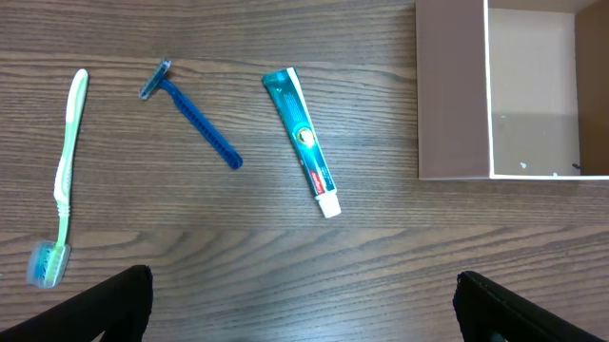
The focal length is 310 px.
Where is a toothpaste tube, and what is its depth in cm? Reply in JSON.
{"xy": [282, 84], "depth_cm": 28.9}
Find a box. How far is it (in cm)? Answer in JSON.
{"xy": [512, 53], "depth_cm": 32.7}
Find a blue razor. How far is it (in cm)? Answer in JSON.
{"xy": [157, 81], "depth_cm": 27.3}
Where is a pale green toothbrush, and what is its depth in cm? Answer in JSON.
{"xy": [49, 256], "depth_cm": 25.9}
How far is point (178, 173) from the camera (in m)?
0.283
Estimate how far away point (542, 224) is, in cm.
32.2
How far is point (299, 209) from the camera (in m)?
0.294
